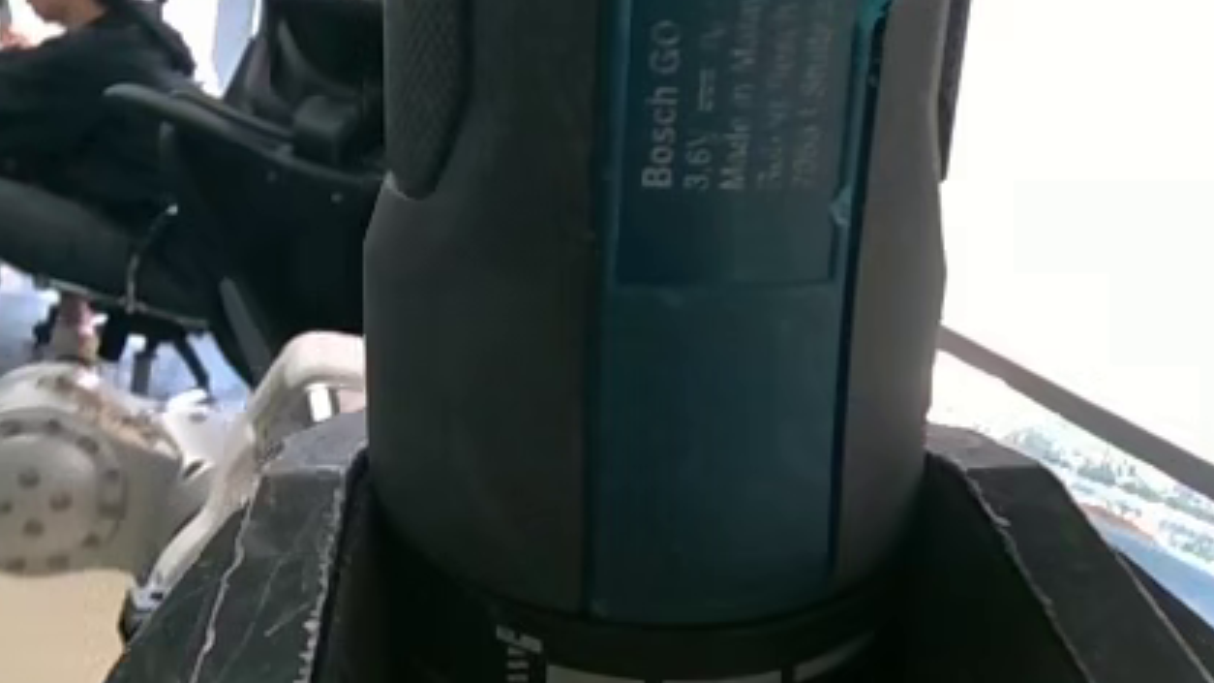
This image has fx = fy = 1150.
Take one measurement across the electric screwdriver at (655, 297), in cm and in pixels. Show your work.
True size ≈ 3.5 cm
Opposite edges: (366, 290), (938, 304)
Apparent size = √((938 - 366)² + (304 - 290)²) = 572 px
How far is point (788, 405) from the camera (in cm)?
6.5
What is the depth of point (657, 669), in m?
0.07
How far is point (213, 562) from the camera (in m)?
0.07
